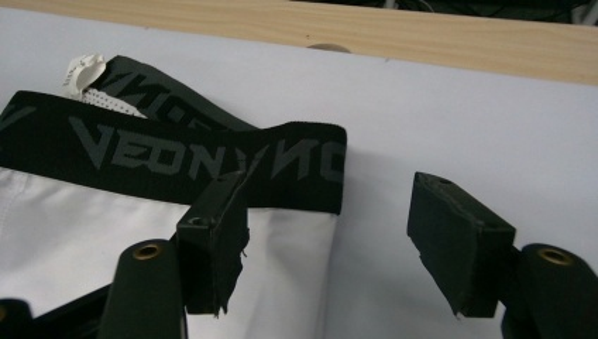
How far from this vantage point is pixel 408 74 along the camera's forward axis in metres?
0.19

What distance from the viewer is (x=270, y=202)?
119 mm

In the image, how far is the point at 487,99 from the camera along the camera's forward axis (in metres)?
0.17

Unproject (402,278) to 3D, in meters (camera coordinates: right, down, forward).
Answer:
(0.041, 0.043, 0.121)

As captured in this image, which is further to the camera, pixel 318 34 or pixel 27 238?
pixel 318 34

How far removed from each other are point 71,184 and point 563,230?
20.5 cm

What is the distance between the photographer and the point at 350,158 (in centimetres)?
15.7

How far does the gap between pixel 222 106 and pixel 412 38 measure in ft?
0.53

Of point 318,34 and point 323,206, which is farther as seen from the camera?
point 318,34

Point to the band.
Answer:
(213, 158)

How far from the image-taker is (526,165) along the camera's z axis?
0.14 m

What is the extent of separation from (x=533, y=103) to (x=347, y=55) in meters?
0.11

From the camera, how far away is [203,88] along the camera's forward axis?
20.2 cm

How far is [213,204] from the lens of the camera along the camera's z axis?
0.07m

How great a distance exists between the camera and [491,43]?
0.23 m

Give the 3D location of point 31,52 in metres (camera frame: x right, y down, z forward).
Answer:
(-0.222, -0.097, 0.254)

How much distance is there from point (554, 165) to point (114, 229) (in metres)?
0.20

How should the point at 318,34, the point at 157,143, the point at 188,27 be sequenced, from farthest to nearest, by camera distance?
the point at 188,27 → the point at 318,34 → the point at 157,143
